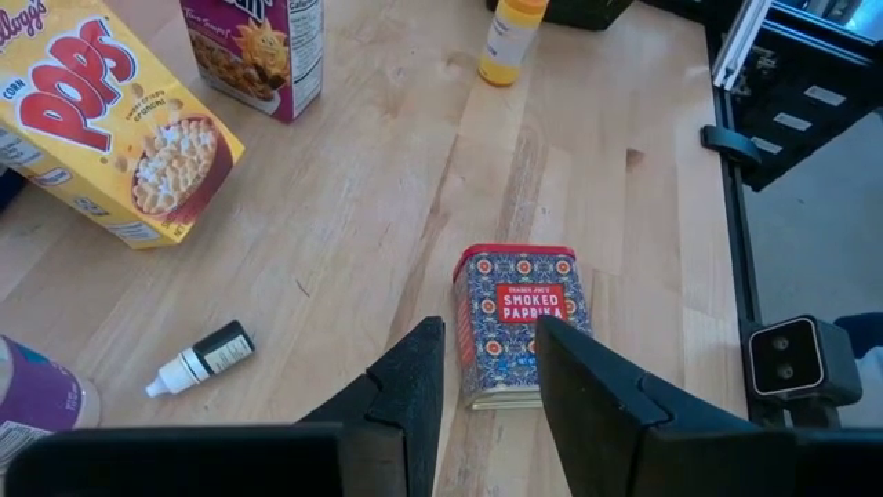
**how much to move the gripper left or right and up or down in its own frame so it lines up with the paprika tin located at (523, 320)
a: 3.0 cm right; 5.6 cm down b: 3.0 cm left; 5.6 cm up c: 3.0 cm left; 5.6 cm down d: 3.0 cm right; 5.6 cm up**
a

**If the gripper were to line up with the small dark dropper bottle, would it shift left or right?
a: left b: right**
a

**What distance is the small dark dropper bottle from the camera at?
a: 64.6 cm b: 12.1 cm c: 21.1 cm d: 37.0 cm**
c

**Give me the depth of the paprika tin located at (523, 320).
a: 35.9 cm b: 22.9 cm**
b

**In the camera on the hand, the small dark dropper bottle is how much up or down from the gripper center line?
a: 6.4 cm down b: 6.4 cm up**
a

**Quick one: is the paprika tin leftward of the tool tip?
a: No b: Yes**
a

